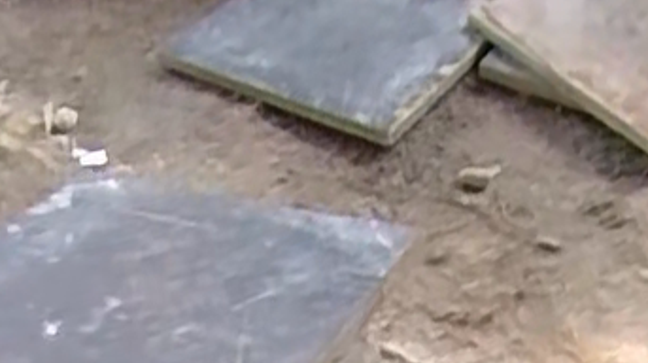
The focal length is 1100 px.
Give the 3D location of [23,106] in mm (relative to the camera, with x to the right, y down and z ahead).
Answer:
(-271, -67, 993)

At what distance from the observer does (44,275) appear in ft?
2.060

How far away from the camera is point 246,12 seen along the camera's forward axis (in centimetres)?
111.6

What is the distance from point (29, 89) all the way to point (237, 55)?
7.70 inches

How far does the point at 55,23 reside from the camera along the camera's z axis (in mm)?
1137

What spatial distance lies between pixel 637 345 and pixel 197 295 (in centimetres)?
34.0

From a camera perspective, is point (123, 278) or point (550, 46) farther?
point (550, 46)

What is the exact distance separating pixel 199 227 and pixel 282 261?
6.7 cm

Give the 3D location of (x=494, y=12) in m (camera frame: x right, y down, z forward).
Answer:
(0.163, -0.162, 1.068)

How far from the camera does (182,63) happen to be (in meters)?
1.038

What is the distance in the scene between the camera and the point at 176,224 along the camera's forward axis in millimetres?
684

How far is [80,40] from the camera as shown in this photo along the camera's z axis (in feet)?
3.600

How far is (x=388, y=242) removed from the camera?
2.130ft

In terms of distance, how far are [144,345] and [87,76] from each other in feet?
1.791

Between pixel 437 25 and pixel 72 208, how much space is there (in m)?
0.493

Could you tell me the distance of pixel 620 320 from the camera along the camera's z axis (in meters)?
0.797

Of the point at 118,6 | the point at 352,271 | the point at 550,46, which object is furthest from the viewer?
the point at 118,6

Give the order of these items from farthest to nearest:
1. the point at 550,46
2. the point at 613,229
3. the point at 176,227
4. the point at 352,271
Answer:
the point at 550,46 > the point at 613,229 > the point at 176,227 > the point at 352,271

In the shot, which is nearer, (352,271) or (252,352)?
(252,352)

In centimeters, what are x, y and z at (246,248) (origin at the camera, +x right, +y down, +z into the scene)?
(-4.6, 4.0, 65.2)

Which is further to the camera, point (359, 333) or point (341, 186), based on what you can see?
point (341, 186)

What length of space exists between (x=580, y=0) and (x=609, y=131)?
176 millimetres

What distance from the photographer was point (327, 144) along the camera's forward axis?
958 millimetres
